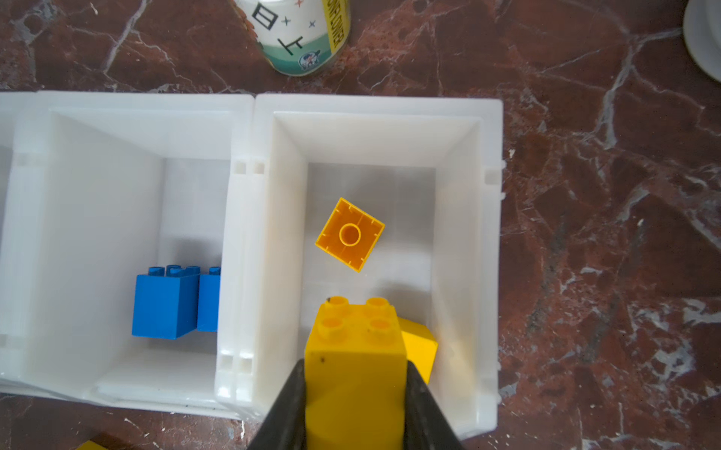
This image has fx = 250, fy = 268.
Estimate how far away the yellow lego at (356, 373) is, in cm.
7.7
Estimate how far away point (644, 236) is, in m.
0.18
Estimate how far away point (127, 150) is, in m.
0.18
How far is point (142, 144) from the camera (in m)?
0.18
